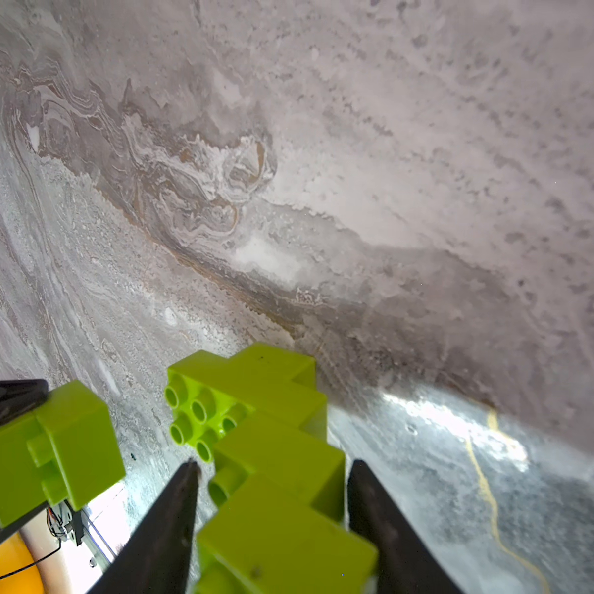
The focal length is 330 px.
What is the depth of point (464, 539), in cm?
11.6
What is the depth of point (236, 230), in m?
0.148
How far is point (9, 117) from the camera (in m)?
0.268
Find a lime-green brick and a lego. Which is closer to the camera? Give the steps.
Lime-green brick: at (51, 456), depth ≈ 11.6 cm
Lego: at (265, 448), depth ≈ 9.4 cm
Comparison: 9.4 < 11.6
Closer: lego
